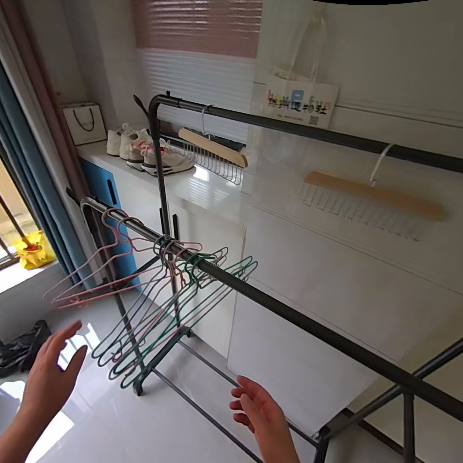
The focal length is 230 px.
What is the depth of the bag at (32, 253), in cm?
146.5
